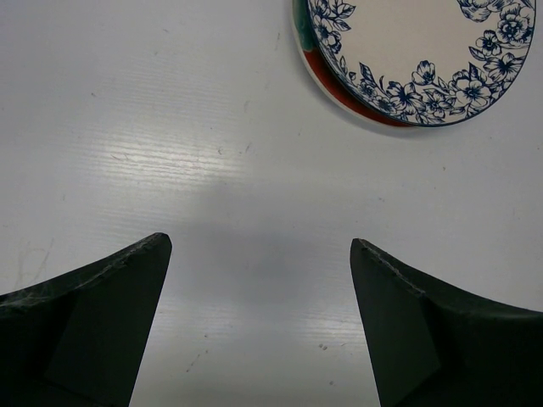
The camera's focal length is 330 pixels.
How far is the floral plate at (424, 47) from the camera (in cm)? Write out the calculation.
Real size ≈ 19.7 cm
Edges: (309, 63), (523, 63)
Size in the image = 523 − 309 = 214 px
Distance from the camera = focal length × real size ÷ size in the image = 330 × 19.7 ÷ 214 = 30.4 cm
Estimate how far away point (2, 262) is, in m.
0.278
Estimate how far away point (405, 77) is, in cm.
29.3
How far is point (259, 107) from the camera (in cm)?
30.7
